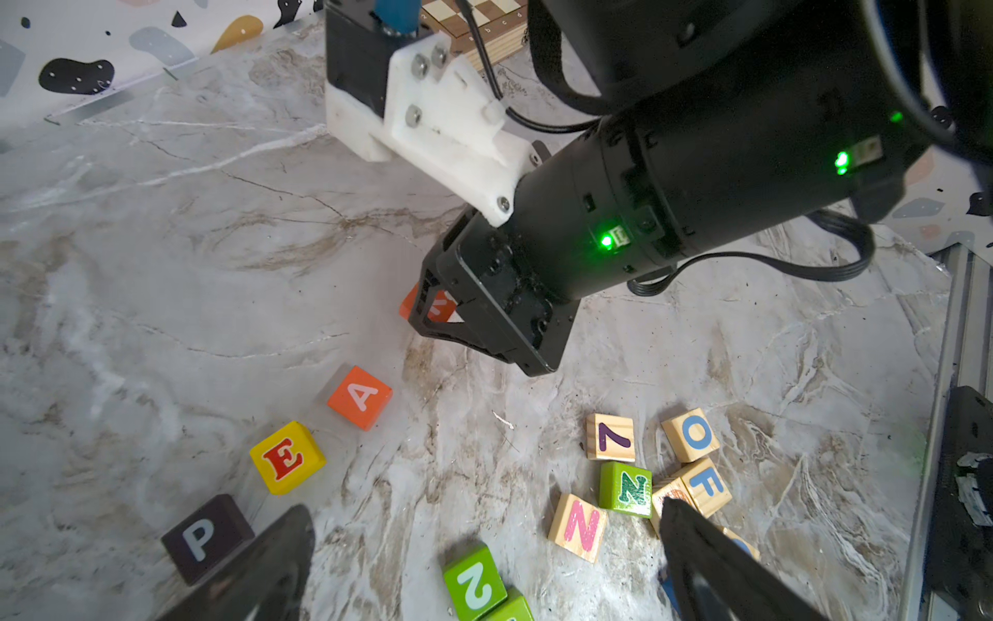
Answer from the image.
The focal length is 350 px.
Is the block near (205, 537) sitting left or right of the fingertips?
left
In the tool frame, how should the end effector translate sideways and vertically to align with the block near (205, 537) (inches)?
left: 6 inches, down: 4 inches
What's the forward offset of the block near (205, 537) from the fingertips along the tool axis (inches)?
2 inches
